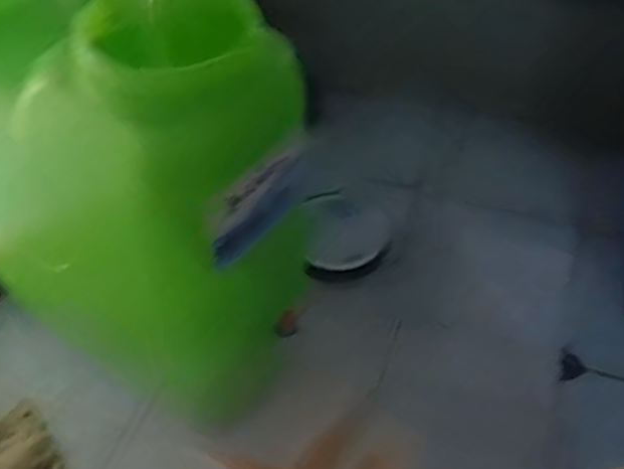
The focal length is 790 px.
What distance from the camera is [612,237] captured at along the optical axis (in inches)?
35.72

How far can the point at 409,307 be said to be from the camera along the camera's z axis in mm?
843

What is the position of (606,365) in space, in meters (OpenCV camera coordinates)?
(0.307, 0.137, 0.809)

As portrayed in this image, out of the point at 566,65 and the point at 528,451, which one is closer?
the point at 528,451

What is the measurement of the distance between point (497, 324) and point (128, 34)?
0.50 metres

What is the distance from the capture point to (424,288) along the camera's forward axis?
2.813 ft

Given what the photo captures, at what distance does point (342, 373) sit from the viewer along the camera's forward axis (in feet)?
2.66

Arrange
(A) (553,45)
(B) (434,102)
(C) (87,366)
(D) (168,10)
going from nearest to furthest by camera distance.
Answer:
(D) (168,10) → (C) (87,366) → (A) (553,45) → (B) (434,102)

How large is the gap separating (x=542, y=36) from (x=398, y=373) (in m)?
0.43

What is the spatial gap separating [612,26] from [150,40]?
1.786 feet

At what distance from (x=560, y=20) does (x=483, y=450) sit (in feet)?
1.59

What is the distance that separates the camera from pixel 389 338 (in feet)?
2.72

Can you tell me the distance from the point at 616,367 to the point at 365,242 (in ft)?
0.97

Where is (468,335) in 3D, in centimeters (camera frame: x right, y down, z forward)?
(16.9, 10.9, 84.0)

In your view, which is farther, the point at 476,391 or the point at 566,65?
the point at 566,65

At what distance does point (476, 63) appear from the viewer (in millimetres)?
1012

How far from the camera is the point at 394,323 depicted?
83.5 centimetres

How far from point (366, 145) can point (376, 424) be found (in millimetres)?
512

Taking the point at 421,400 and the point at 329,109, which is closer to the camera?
the point at 421,400

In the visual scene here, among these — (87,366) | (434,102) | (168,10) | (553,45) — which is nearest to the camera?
(168,10)

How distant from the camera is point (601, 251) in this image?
3.015 ft

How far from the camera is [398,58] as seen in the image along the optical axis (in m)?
1.06

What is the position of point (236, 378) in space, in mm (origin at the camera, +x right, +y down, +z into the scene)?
(-74, 142, 778)
